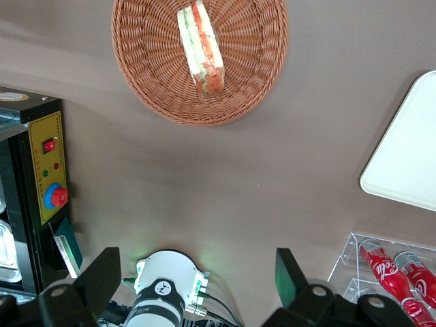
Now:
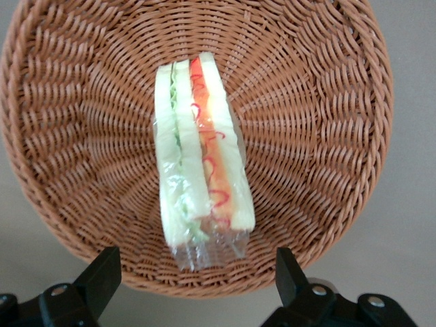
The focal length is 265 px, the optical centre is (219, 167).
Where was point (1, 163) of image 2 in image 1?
[107, 77]
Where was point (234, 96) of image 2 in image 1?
[216, 20]
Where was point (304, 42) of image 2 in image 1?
out of view
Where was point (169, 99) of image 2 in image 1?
[185, 24]
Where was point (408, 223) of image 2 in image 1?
[319, 79]
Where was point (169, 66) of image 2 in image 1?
[182, 10]
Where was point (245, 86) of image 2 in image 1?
[220, 14]
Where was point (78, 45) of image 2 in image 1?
[138, 7]
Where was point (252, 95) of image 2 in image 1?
[224, 18]
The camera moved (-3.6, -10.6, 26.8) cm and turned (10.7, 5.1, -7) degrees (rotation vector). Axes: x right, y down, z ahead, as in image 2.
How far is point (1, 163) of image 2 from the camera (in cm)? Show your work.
Same point in image 1: (107, 77)
Lens distortion: small
Corrected for the turn = (107, 77) rotated by (-10.7, -5.1, 7) degrees = (93, 113)
Parallax in x = 93 - 1 = 92 px
Pixels from centre = 93 - 219 = -126 px
Depth = (focal length * move right - pixels from centre * move ahead) / parallax = (265 * (-3.6) - (-126) * 26.8) / 92 = (-954 - (-3376.8)) / 92 = 2422.8 / 92 = 26.3 cm
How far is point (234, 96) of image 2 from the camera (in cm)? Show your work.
Same point in image 1: (216, 20)
Lens distortion: small
Corrected for the turn = (216, 20) rotated by (-10.7, -5.1, 7) degrees = (207, 78)
Parallax in x = 207 - 234 = -27 px
Pixels from centre = 207 - 219 = -12 px
Depth = (focal length * move right - pixels from centre * move ahead) / parallax = (265 * (-3.6) - (-12) * 26.8) / (-27) = (-954 - (-321.6)) / (-27) = -632.4 / (-27) = 23.4 cm
